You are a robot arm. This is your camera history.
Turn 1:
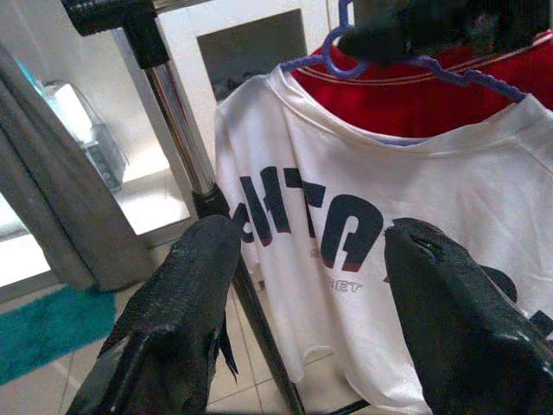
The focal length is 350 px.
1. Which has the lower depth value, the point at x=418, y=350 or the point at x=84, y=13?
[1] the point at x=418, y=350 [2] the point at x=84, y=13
1
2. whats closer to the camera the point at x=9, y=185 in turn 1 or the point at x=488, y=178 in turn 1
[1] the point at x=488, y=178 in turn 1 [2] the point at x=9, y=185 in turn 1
1
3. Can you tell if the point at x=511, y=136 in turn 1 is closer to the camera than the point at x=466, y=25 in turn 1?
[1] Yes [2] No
2
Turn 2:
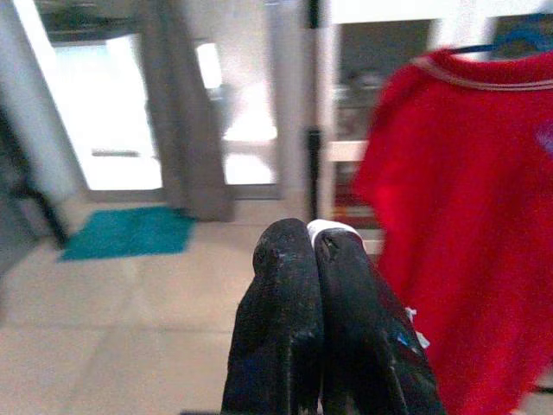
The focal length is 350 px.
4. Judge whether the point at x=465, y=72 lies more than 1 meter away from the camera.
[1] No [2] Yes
1
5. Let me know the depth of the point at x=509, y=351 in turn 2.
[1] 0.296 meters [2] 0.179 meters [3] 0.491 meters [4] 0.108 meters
3
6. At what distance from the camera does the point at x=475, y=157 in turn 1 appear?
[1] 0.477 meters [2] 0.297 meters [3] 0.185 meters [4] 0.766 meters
2
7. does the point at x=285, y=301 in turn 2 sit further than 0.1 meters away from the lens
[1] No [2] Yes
1
